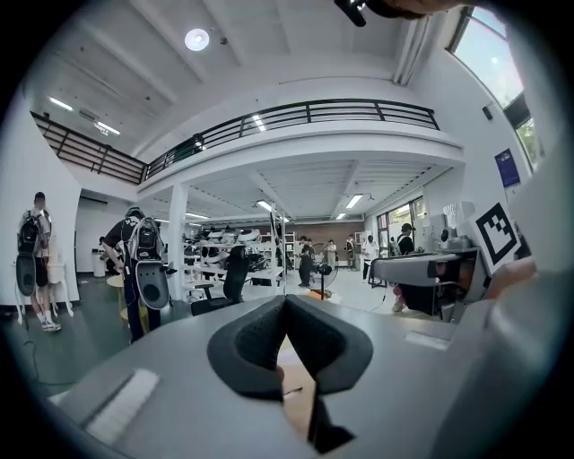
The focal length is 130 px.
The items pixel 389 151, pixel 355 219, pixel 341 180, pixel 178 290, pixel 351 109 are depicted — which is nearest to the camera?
pixel 389 151

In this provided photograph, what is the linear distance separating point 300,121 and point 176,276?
11.936ft

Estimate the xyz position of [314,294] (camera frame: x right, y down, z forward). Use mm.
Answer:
(589, 1414, 2707)

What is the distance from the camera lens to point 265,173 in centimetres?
272.6

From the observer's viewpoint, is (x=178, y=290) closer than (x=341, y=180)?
Yes

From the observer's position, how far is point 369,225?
4924 millimetres

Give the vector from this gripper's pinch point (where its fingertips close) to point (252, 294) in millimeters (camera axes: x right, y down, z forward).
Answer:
(-551, 991, 1878)

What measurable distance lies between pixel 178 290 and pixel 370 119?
467.8 cm

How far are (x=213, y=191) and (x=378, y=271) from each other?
412.0 cm

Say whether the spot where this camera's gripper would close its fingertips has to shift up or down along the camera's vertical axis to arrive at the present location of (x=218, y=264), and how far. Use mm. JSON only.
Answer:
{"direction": "down", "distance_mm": 573}

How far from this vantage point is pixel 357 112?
173.1cm

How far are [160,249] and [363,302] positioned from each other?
12.488 feet

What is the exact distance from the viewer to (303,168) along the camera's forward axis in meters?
2.56

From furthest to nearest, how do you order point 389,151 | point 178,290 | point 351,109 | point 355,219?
1. point 355,219
2. point 178,290
3. point 351,109
4. point 389,151

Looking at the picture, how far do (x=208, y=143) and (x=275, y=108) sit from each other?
1.62 m

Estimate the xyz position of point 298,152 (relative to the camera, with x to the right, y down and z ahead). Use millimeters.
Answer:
(156, -1043, 1716)

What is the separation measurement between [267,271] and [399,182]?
3.85 m

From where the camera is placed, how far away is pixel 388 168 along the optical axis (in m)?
2.30

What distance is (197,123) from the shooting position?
344.5 cm

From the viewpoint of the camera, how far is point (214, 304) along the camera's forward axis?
106.4 cm

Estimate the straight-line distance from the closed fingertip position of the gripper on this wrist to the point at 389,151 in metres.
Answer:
2.22

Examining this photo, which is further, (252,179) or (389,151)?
(252,179)

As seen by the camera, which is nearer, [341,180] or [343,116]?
[343,116]

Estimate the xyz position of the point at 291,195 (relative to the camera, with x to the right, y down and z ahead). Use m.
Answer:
(0.157, -1.016, 4.117)

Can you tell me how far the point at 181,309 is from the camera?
1.82 m

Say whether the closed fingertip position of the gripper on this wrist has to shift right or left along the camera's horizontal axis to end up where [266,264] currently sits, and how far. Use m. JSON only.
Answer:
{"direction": "left", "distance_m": 0.341}

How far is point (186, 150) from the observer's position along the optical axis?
2.57 meters
